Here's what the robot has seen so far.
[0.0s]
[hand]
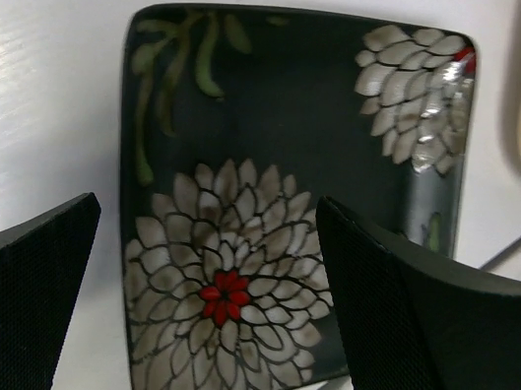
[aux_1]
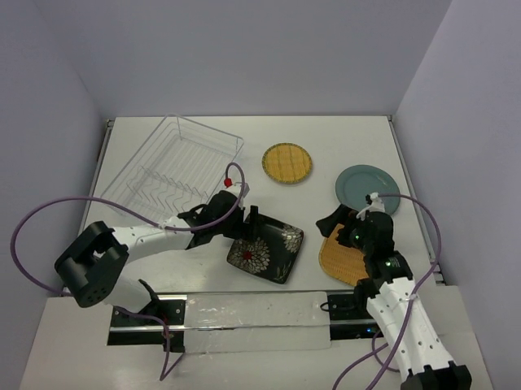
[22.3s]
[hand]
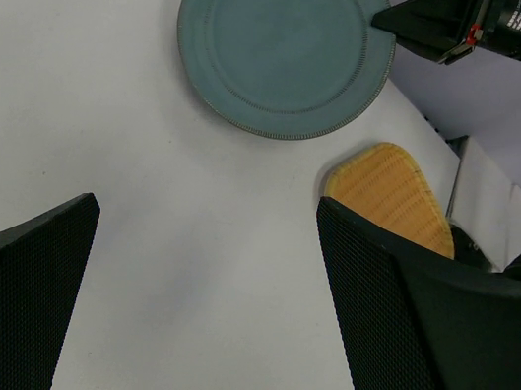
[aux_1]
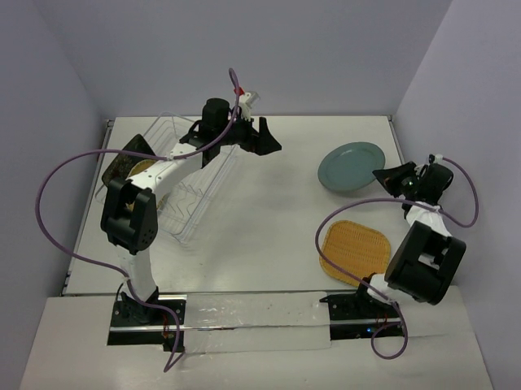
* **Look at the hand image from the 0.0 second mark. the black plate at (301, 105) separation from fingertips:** 0.075 m.
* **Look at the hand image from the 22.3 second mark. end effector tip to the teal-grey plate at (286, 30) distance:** 0.298 m.
